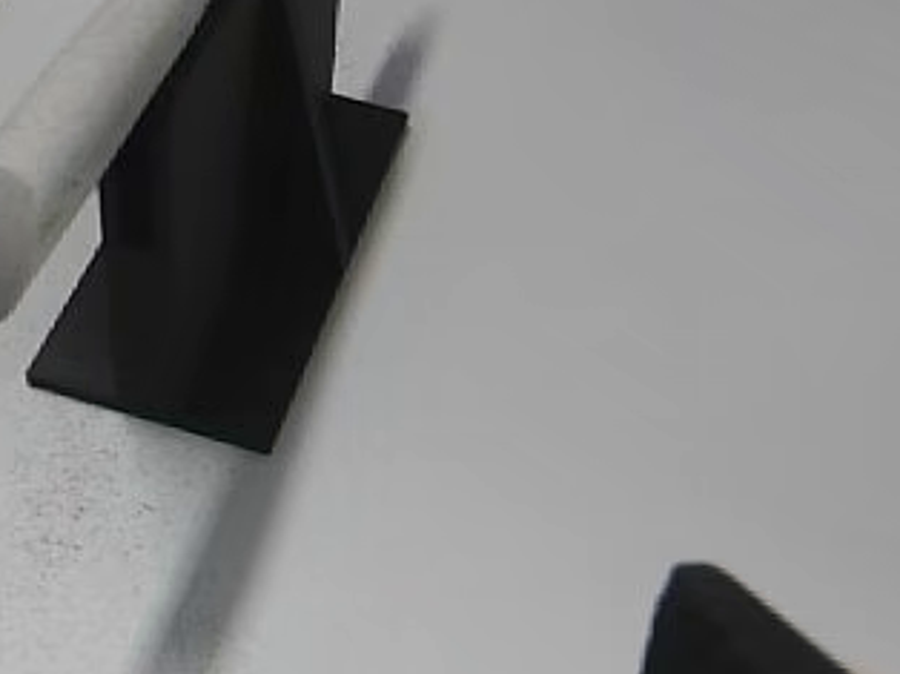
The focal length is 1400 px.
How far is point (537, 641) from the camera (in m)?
0.381
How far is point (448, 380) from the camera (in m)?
0.433
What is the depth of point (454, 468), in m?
0.413
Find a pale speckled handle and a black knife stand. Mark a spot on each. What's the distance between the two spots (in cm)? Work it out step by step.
Pale speckled handle: pixel (67, 130), depth ≈ 27.9 cm
Black knife stand: pixel (245, 176), depth ≈ 40.5 cm
Gap across the image ≈ 3.1 cm
Depth gap = 40.5 − 27.9 = 12.6 cm
Straight-line distance = √(gap across the image² + depth gap²) = √(3.1² + 12.6²) = 13.0 cm
